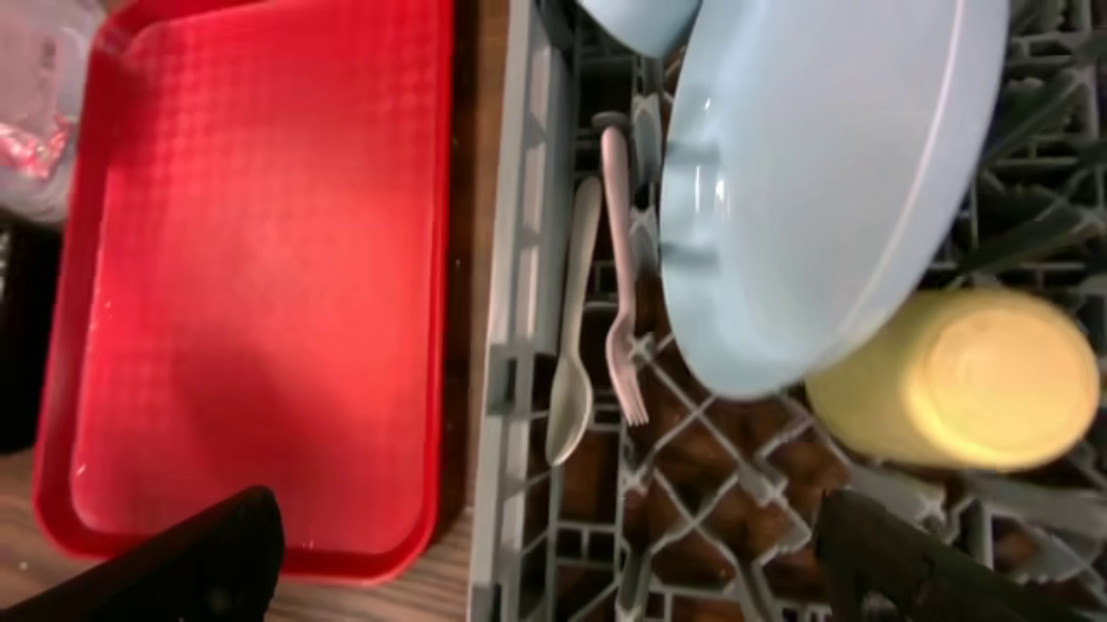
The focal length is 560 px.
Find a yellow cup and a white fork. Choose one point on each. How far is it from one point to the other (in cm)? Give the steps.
Yellow cup: at (960, 380), depth ≈ 17.4 cm
White fork: at (623, 256), depth ≈ 30.5 cm
Difference across the image ≈ 10.2 cm
Depth difference = 30.5 - 17.4 = 13.1 cm
Total distance = √(difference across the image² + depth difference²) = √(10.2² + 13.1²) = 16.6 cm
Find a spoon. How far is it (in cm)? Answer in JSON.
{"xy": [571, 374], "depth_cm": 28.8}
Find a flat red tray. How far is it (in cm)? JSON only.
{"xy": [260, 260], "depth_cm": 38.3}
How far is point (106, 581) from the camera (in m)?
0.061
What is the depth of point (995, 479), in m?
0.254
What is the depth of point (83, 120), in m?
0.418
